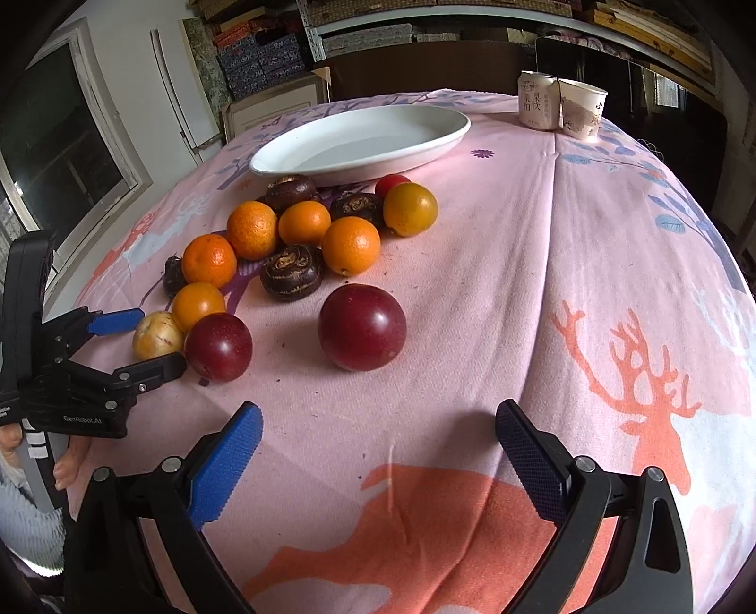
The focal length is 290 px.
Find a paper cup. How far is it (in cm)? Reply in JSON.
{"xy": [579, 120], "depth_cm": 25.2}
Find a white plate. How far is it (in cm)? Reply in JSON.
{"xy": [358, 146], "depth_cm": 32.2}
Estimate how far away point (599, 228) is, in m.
0.166
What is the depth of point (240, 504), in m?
0.104
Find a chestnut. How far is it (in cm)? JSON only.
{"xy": [292, 274], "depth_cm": 16.6}
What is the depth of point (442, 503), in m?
0.094
